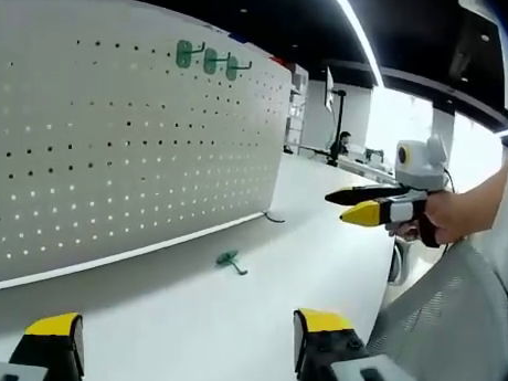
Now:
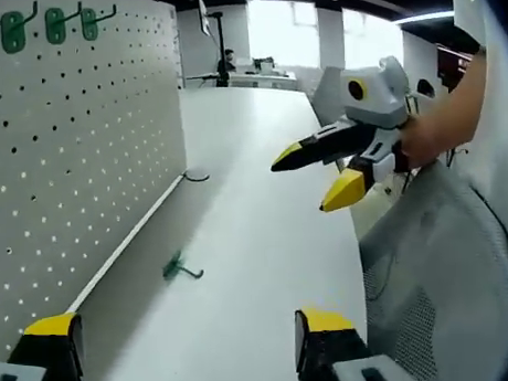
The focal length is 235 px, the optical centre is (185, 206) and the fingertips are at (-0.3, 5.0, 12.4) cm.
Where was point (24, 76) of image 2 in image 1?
[183, 85]
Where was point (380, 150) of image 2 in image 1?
[402, 198]
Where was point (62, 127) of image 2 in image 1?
[192, 132]
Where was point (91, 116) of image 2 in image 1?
[214, 133]
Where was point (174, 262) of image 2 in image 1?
[229, 256]
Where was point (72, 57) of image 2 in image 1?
[215, 87]
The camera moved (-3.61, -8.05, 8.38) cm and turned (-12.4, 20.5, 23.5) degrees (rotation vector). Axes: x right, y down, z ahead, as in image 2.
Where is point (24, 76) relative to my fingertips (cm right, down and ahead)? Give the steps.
In image 1: (183, 85)
Lens distortion: too large to triangulate
Depth by eye ~ 15.1 cm
Right of the camera ~ -14.7 cm
Down from the camera ~ -11.9 cm
From the fingertips = (right, down, depth) - fingertips = (-14.7, -11.9, 15.1) - (-0.3, 5.0, 12.4) = (-14.4, -16.9, 2.7) cm
Between the fingers? no
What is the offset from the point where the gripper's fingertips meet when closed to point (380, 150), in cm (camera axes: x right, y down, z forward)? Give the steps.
In image 1: (402, 198)
Lens distortion: too large to triangulate
Depth by eye ~ 16.0 cm
Right of the camera ~ 18.5 cm
Down from the camera ~ -5.3 cm
From the fingertips = (right, down, depth) - fingertips = (18.5, -5.3, 16.0) - (-0.3, 5.0, 12.4) = (18.8, -10.3, 3.6) cm
Between the fingers? no
